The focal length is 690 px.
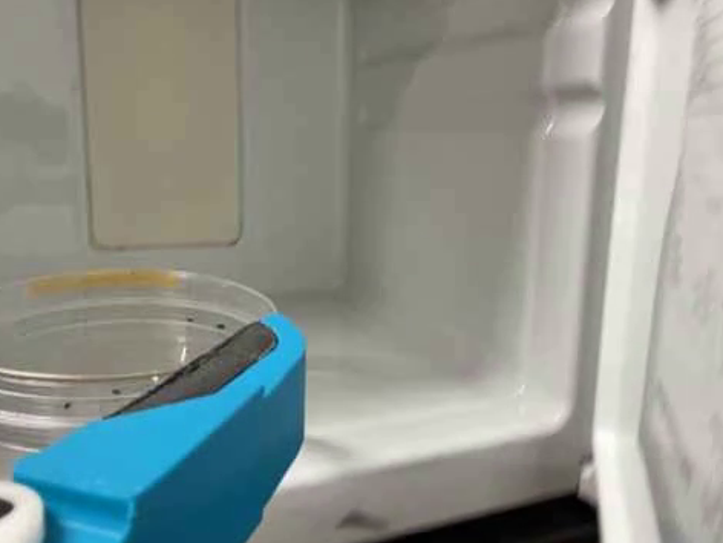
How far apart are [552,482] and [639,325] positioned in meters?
0.087

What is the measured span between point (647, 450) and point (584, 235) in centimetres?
8.7

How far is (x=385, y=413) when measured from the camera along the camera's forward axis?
0.317 metres

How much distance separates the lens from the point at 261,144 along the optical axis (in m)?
0.479

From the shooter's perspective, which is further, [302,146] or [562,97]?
[302,146]

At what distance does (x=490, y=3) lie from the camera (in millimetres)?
329

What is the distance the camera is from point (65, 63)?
0.426 m

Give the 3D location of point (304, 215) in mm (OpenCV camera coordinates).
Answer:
(-42, -41, 501)

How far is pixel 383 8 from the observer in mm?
432

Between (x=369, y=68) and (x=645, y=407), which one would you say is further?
(x=369, y=68)

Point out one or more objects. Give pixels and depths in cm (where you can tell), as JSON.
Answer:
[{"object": "door", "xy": [624, 355], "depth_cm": 26.1}, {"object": "petri dish", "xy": [60, 339]}]

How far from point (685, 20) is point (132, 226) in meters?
0.355

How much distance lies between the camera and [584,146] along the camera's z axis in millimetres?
277

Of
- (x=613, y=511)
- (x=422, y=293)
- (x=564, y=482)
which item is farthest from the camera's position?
(x=422, y=293)

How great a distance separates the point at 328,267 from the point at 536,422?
24.6 cm

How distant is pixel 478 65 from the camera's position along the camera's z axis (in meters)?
0.343

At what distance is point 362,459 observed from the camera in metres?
0.271

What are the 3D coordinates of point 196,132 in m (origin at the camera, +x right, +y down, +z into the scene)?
(-0.109, -0.092, 0.461)
